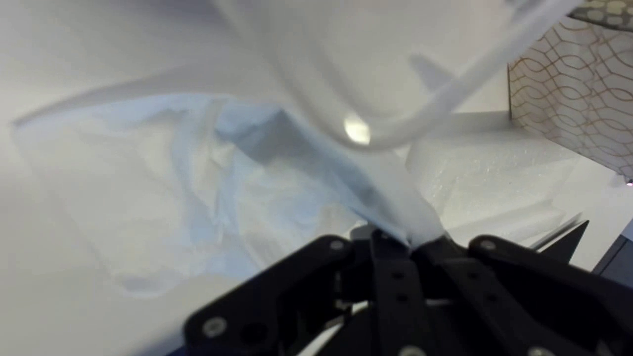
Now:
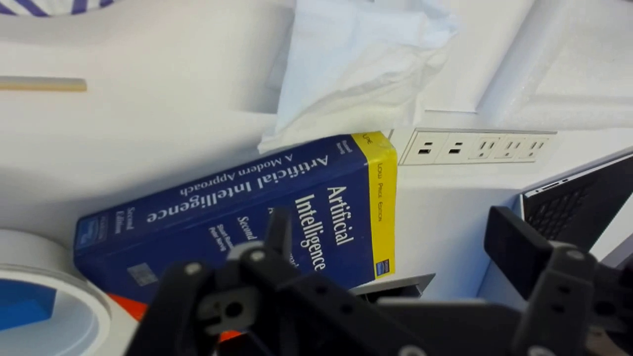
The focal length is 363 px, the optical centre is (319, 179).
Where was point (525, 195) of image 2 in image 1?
hidden
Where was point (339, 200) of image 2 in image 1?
out of view
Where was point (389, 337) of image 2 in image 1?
on the gripper
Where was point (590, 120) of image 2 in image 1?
hidden
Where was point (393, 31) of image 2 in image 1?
[239, 228]
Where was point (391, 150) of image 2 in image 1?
out of view
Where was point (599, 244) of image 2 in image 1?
hidden
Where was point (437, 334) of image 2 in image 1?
on the gripper
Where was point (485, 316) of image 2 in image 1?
on the gripper
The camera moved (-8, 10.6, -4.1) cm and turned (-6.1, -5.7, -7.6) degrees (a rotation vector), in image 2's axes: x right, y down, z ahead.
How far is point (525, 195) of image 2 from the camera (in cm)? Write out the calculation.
Match in image 1: hidden, so can't triangulate
Depth ≈ 46.9 cm
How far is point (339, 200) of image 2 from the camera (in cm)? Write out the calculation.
Match in image 1: out of view, so can't triangulate
Depth ≈ 29.3 cm
